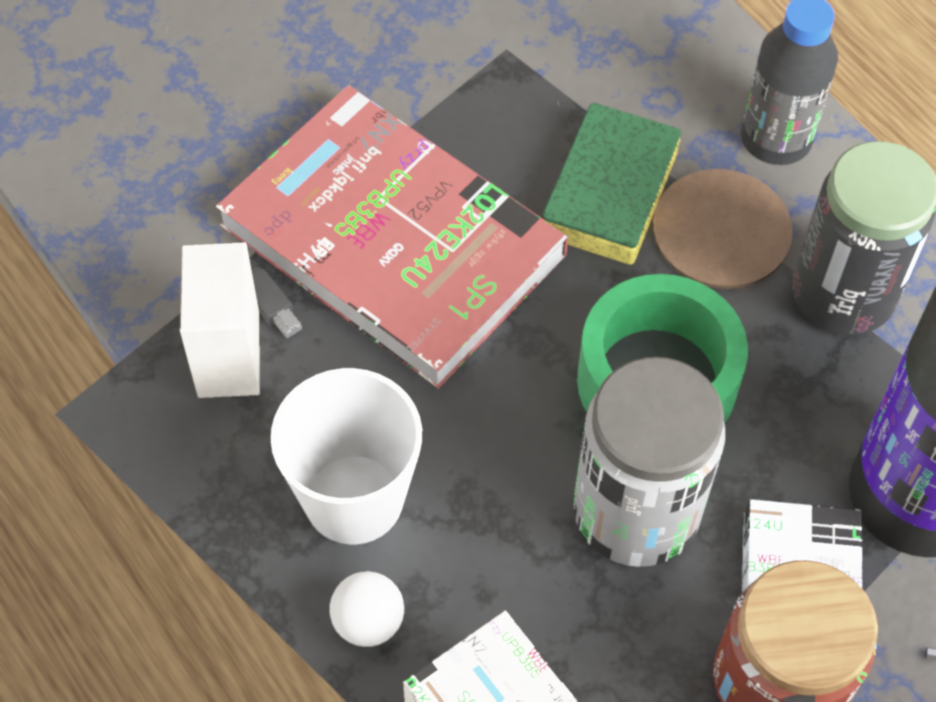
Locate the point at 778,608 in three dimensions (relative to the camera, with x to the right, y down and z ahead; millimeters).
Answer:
(167, 138, 946)

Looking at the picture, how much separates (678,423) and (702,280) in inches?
8.53

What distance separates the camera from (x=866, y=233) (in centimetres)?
103.8

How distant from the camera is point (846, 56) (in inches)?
93.56

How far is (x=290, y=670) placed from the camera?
6.396ft

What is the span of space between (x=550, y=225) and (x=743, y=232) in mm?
131

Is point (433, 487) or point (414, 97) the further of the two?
point (414, 97)

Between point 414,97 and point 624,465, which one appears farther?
point 414,97

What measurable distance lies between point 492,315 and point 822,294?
20.8 centimetres

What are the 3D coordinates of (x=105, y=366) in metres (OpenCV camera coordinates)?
(-0.439, 0.018, 2.134)

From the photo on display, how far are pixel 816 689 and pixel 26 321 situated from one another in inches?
57.07

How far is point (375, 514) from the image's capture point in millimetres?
1015

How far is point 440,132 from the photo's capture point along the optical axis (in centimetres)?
121.5

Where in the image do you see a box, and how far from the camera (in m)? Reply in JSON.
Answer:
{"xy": [219, 319], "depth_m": 1.042}

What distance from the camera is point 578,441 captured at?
110.0 cm

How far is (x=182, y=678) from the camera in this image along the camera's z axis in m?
1.944

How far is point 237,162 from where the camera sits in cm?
120.2

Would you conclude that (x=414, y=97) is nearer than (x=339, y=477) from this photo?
No
